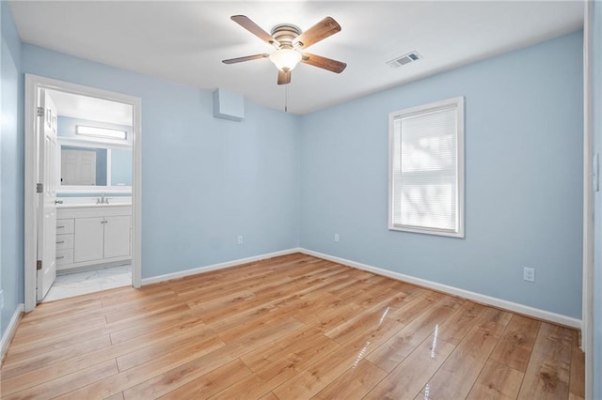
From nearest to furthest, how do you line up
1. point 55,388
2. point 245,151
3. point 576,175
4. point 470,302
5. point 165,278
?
point 55,388, point 576,175, point 470,302, point 165,278, point 245,151

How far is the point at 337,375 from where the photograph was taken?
1601mm

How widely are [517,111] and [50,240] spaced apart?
5073 mm

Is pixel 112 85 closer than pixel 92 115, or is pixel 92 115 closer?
pixel 112 85

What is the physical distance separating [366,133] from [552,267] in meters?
2.50

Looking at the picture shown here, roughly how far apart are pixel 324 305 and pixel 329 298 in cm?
20

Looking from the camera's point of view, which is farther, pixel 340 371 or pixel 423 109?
pixel 423 109

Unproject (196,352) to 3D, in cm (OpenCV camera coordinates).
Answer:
(-74, 107, 182)

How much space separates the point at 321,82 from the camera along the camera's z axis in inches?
129

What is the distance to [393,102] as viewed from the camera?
3416 mm

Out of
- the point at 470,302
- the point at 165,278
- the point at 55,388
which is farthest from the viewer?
the point at 165,278

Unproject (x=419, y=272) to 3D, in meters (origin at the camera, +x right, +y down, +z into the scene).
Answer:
(1.46, 0.89, 3.17)

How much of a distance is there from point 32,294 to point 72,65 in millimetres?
2301

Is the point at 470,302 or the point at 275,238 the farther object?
the point at 275,238

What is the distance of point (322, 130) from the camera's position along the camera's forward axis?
4.41 meters

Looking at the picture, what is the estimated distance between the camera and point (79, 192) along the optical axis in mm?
4203

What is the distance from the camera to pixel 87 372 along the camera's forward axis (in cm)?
161

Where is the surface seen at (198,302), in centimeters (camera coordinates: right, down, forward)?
(-104, 105, 263)

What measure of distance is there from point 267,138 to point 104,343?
3.34 metres

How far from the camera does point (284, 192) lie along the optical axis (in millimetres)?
4621

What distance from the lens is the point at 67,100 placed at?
11.5 ft

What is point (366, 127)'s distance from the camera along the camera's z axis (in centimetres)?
376

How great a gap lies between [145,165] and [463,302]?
387 cm
